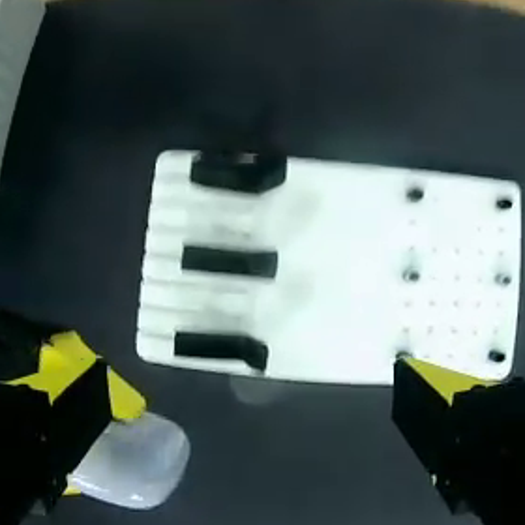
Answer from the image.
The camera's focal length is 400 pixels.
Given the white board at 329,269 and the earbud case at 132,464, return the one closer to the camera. earbud case
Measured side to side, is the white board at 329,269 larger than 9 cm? Yes.
